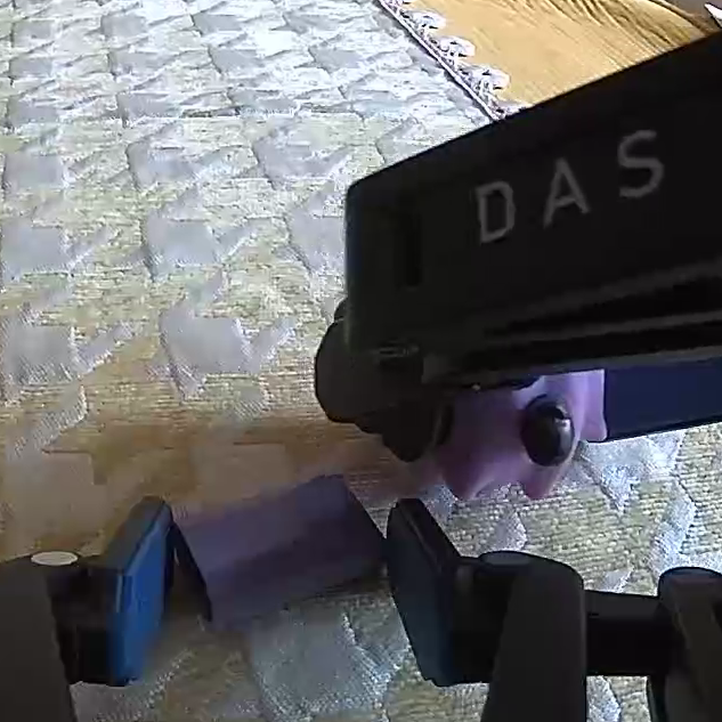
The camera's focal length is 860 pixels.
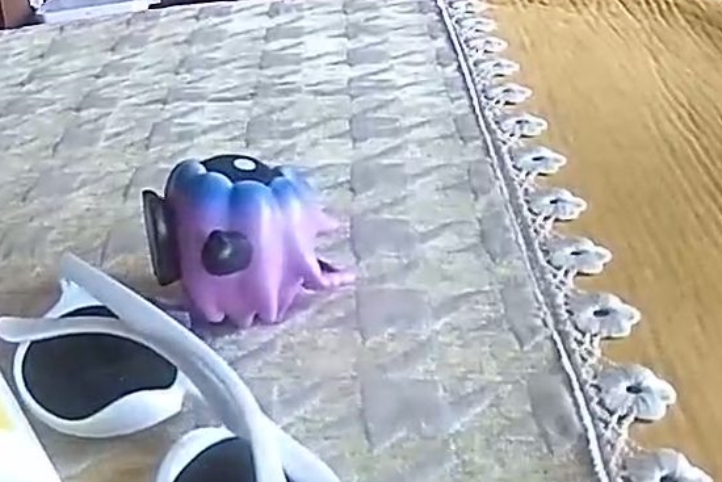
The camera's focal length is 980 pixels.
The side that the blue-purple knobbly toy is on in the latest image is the left.
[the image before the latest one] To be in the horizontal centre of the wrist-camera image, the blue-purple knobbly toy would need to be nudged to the left.
